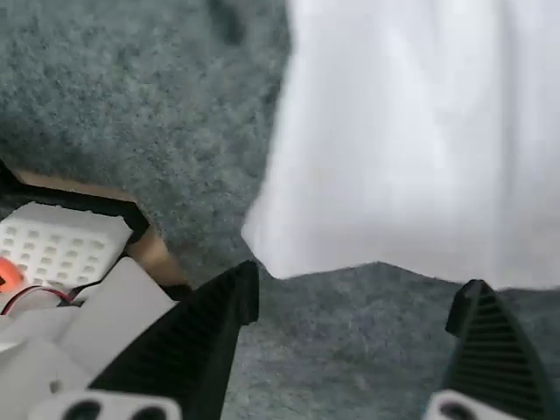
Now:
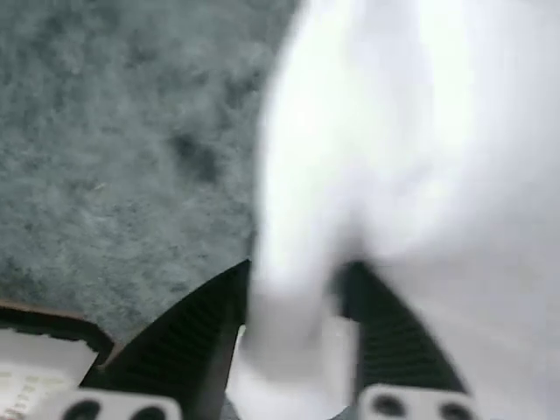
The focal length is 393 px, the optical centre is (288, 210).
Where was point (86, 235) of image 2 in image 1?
[130, 104]
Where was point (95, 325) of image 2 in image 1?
[133, 202]
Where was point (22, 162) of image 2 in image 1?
[82, 32]
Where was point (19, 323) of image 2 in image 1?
[66, 201]
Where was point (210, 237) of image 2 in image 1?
[234, 101]
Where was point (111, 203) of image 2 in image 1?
[153, 69]
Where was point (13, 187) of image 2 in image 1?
[72, 58]
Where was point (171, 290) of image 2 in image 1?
[200, 158]
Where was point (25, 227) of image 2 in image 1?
[80, 98]
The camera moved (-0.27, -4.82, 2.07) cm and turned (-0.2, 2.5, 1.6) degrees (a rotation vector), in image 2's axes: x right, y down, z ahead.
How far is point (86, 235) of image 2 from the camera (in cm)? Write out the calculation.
In image 1: (130, 104)
Lens distortion: small
Corrected for the turn = (130, 104) rotated by (0.2, -2.5, -1.6) degrees = (107, 105)
Shift in y = 105 − 235 = -130 px
Pixels from centre = 105 − 210 = -105 px
Depth = (focal length × move down − pixels from centre × move ahead) ÷ shift = (393 × (-4.82) − (-105) × 2.07) ÷ (-130) = (-1894.26 − (-217.35)) ÷ (-130) = -1676.91 ÷ (-130) = 12.9 cm
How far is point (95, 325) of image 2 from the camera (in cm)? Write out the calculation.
In image 1: (133, 202)
Lens distortion: small
Corrected for the turn = (133, 202) rotated by (0.2, -2.5, -1.6) degrees = (113, 205)
Shift in y = 205 − 325 = -120 px
Pixels from centre = 205 − 210 = -5 px
Depth = (focal length × move down − pixels from centre × move ahead) ÷ shift = (393 × (-4.82) − (-5) × 2.07) ÷ (-120) = (-1894.26 − (-10.35)) ÷ (-120) = -1883.91 ÷ (-120) = 15.7 cm
